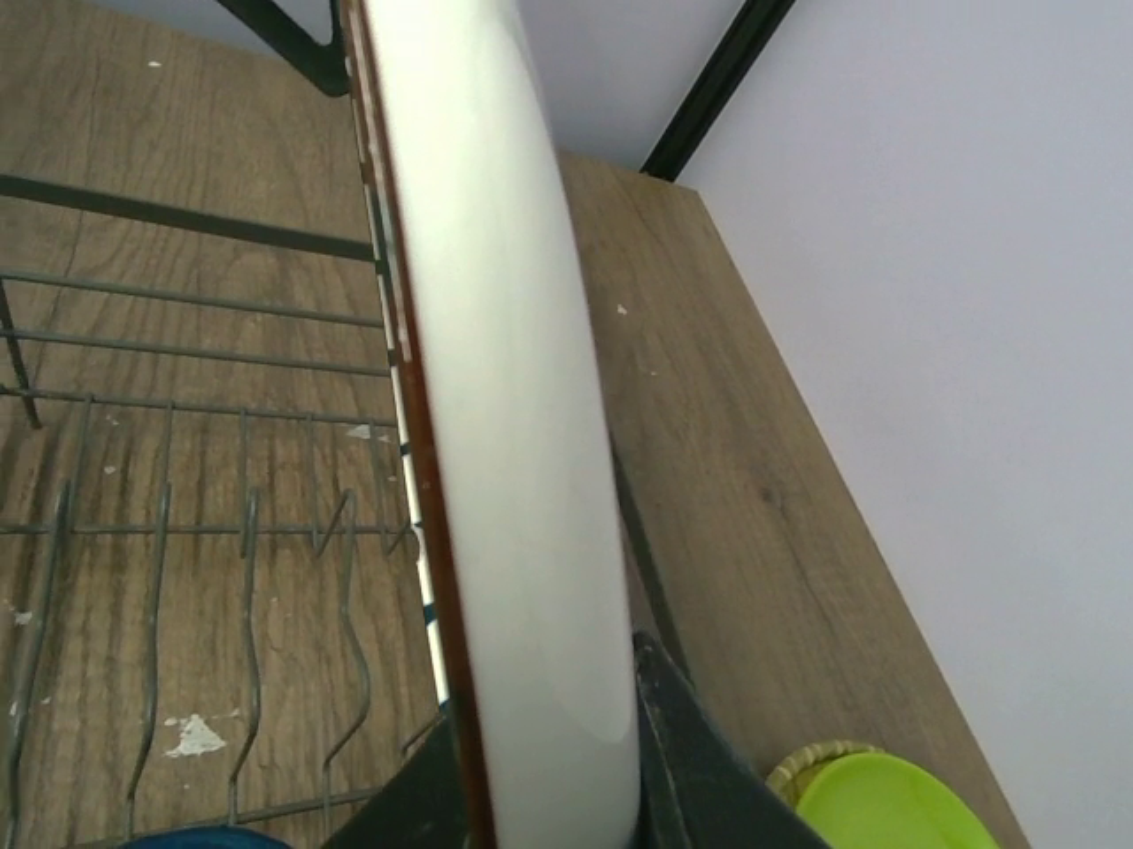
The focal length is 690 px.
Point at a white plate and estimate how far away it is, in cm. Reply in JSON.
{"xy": [485, 301], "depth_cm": 5.4}
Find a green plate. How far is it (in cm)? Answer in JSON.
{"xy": [871, 800], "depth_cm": 34.8}
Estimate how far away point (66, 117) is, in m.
0.404
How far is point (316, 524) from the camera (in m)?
0.324
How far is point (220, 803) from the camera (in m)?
0.247
